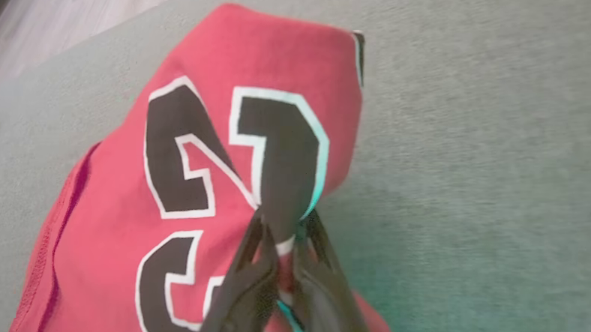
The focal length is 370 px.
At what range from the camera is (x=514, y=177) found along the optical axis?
0.499ft

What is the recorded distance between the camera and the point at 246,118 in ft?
0.296

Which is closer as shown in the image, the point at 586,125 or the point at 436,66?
the point at 586,125

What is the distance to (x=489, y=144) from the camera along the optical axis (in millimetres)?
162

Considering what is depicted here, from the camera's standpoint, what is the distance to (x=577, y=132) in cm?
15.1

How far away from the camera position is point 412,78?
0.193 metres

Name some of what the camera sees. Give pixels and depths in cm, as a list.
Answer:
- garment (220, 171): 11.3 cm

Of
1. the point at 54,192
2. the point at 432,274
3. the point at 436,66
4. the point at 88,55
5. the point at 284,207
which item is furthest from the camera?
the point at 88,55

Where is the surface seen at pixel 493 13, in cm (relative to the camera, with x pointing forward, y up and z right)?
(19.4, 7.8, 10.1)

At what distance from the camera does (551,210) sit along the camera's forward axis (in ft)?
0.465

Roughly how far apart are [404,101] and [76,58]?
1.257ft

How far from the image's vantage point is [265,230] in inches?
3.57

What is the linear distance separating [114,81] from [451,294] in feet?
1.027

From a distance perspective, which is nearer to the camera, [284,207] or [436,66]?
[284,207]

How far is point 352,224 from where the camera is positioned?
169 mm

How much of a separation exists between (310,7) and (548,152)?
172 millimetres

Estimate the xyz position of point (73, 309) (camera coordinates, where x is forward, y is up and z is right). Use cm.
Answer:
(16.6, -6.9, -10.6)

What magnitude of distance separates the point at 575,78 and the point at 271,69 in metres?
0.145
